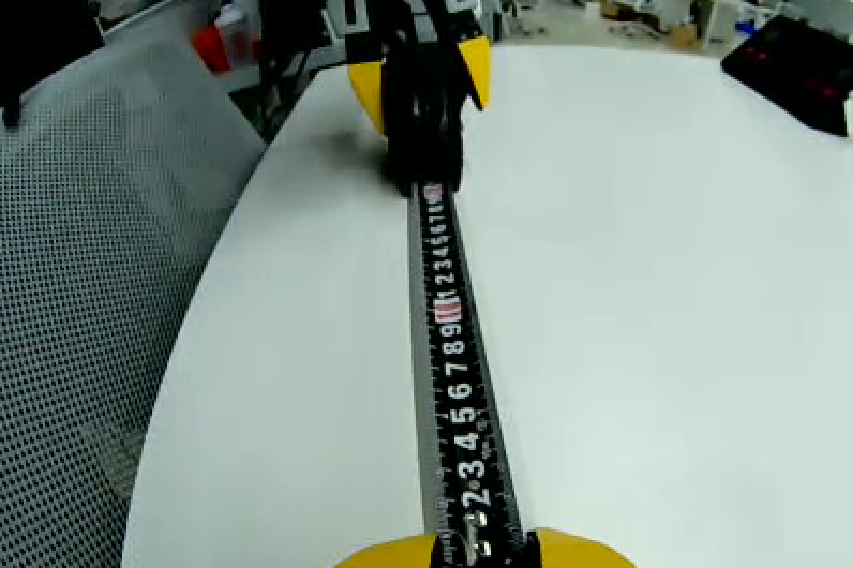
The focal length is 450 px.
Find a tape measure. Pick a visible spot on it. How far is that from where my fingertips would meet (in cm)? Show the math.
Where the fingertips would meet: pixel (500, 517), depth ≈ 12.5 cm
Tape measure: pixel (464, 459), depth ≈ 14.1 cm
Forward = object depth − fingertip depth = 14.1 − 12.5 = 1.6 cm
Right of the fingertips ≈ -1.1 cm
Down from the fingertips ≈ -1.4 cm
Straight-line distance = √(forward² + right² + down²) = √(1.6² + (-1.1)² + (-1.4)²) = 2.4 cm
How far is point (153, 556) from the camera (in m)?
0.114
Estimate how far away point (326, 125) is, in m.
0.361
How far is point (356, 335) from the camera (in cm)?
18.9
